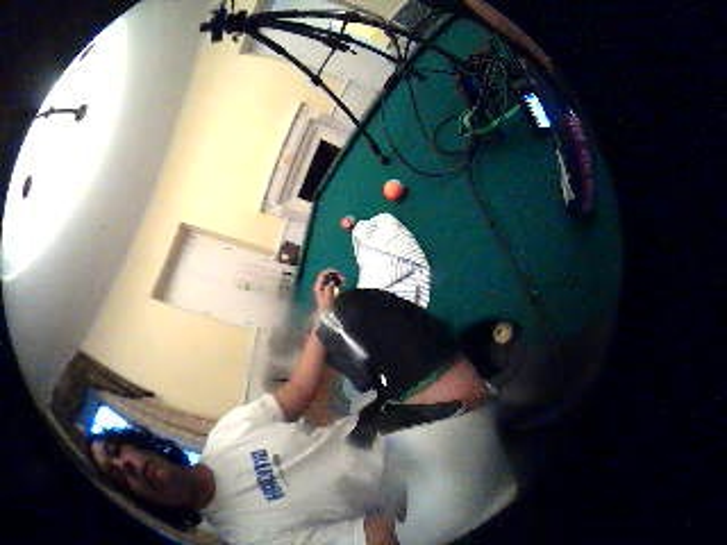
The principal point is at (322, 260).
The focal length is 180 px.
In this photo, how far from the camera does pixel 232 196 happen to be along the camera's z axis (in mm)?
2880

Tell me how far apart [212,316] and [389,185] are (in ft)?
9.992

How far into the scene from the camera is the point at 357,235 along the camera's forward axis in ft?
1.620

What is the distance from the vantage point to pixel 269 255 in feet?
11.296

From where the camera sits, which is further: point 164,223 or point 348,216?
point 164,223

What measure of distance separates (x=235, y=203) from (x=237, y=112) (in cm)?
168.0

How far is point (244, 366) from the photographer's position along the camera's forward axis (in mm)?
2181

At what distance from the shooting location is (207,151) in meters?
2.421

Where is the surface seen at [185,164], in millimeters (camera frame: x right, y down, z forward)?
(-2478, -1744, 2391)

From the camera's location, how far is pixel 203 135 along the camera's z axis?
2276mm

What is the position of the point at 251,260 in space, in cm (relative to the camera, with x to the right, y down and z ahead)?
(-137.5, -1.1, 326.5)

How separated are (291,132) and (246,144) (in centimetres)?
81.5

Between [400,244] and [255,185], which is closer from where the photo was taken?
[400,244]

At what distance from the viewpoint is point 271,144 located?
264.8cm

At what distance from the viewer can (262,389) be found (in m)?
2.044

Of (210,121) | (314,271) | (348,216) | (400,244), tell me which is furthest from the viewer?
(210,121)

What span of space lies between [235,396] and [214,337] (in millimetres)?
931

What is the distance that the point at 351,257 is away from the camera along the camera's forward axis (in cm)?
65.5

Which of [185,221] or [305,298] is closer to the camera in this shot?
[305,298]

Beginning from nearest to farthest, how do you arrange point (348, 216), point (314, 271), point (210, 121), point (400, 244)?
point (400, 244)
point (348, 216)
point (314, 271)
point (210, 121)

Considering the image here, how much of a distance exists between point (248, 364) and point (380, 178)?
2771 mm

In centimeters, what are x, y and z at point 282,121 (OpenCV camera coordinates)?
(-68.3, -242.9, 250.4)

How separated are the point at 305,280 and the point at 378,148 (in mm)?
867
